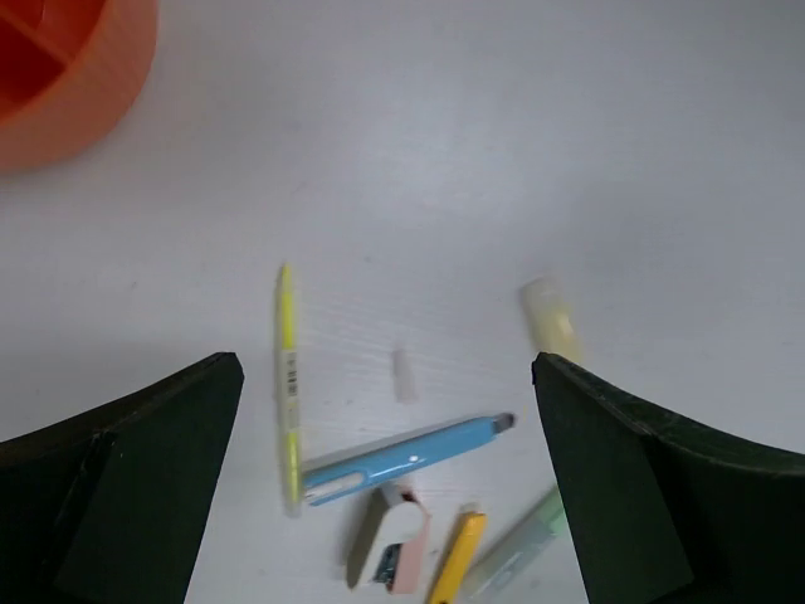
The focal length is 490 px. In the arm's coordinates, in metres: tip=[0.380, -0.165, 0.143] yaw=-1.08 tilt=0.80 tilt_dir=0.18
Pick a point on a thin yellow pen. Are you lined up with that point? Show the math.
Thin yellow pen: pixel (289, 383)
Spot straight below the gripper: (324, 306)
Error right in the picture ≈ -0.020 m
Error up in the picture ≈ -0.042 m
Picture right, in the arm's axes = (cos(yaw), sin(yaw)) = (cos(-1.08), sin(-1.08)) = (0.471, -0.882)
Picture up, in the arm's axes = (-sin(yaw), cos(yaw)) = (0.882, 0.471)
Move = error right × picture right + error up × picture up = -0.020 × (0.471, -0.882) + (-0.042) × (0.882, 0.471) = (-0.046, -0.002) m
Target = tip + move = (0.380, -0.165) + (-0.046, -0.002) = (0.334, -0.167) m
Length of the move = √((-0.046)² + (-0.002)²) = 0.046 m
Lined up (within 0.02 m)? 0.046 ≥ 0.02, so no
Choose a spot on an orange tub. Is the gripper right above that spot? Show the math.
Orange tub: pixel (77, 57)
Spot straight below the gripper: (324, 306)
Error right in the picture ≈ -0.086 m
Error up in the picture ≈ 0.094 m
Picture right, in the arm's axes = (cos(yaw), sin(yaw)) = (cos(-1.08), sin(-1.08)) = (0.471, -0.882)
Picture up, in the arm's axes = (-sin(yaw), cos(yaw)) = (0.882, 0.471)
Move = error right × picture right + error up × picture up = -0.086 × (0.471, -0.882) + 0.094 × (0.882, 0.471) = (0.042, 0.120) m
Target = tip + move = (0.380, -0.165) + (0.042, 0.120) = (0.422, -0.045) m
Length of the move = √(0.042² + 0.120²) = 0.127 m
Lined up (within 0.02 m)? 0.127 ≥ 0.02, so no
